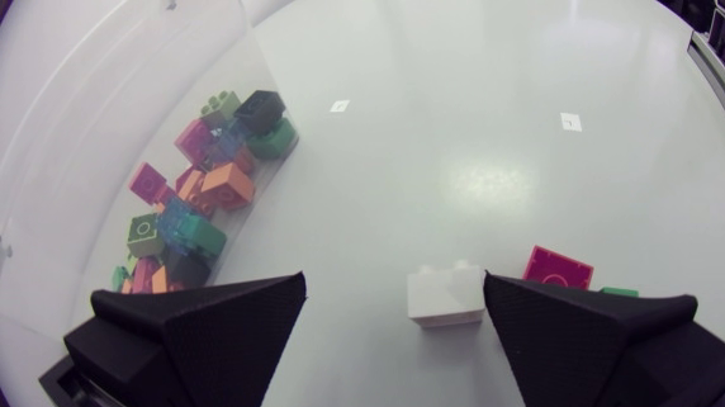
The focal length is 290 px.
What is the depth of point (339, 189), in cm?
19.7
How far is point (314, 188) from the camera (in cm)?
20.3
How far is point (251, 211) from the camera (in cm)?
21.0
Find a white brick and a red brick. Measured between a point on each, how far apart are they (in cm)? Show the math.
White brick: pixel (446, 296), depth ~ 11.1 cm
Red brick: pixel (557, 268), depth ~ 11.3 cm
Gap across the image ~ 5.3 cm
Depth gap = 11.3 - 11.1 = 0.2 cm
Distance = sqrt(gap across the image**2 + depth gap**2) = sqrt(5.3**2 + 0.2**2) = 5.3 cm
